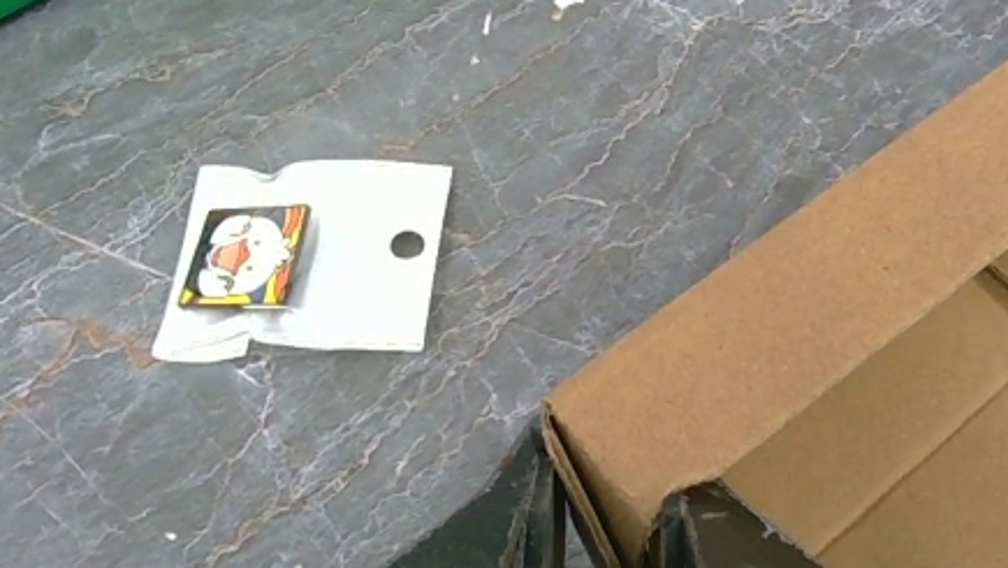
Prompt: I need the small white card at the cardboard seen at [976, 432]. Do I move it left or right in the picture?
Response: right

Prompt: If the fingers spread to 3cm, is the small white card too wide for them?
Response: yes

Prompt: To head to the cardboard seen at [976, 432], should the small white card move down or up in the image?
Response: down

